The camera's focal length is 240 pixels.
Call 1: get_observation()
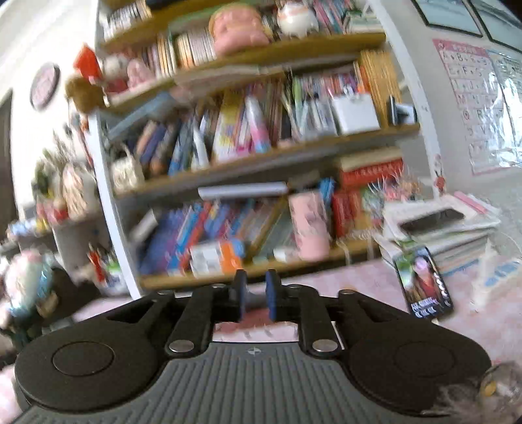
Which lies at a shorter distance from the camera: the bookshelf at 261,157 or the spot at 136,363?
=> That would be the spot at 136,363.
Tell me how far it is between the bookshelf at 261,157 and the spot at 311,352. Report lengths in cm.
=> Roughly 57.8 cm in a straight line.
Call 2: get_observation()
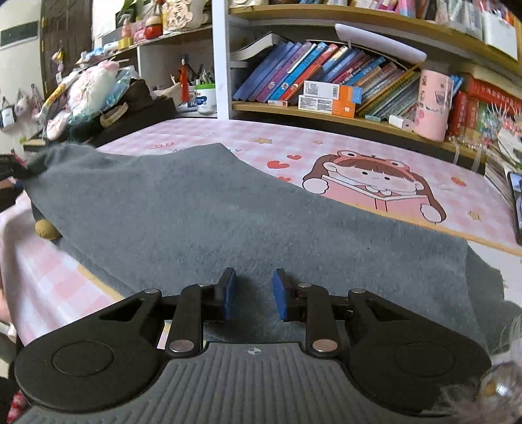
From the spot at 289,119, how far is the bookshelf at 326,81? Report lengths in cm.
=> Just about 15.1 cm.
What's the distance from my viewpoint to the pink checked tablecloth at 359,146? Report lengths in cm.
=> 45.7 cm from the camera.
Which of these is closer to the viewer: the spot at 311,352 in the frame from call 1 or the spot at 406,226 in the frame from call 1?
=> The spot at 311,352 in the frame from call 1 is closest.
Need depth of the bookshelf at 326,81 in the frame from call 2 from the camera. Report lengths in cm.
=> 55.2 cm from the camera.
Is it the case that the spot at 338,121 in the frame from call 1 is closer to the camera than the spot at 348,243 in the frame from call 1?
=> yes
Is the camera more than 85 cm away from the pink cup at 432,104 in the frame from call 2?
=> no
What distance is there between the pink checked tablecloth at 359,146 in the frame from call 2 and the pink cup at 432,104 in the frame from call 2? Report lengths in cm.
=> My estimate is 21.7 cm.
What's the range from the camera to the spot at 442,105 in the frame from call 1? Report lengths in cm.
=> 48.8 cm or so.
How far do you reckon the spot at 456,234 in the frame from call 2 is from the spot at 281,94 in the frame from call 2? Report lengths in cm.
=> 56.9 cm or so.
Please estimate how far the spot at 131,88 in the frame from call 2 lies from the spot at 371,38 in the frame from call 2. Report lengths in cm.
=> Estimated: 65.1 cm.
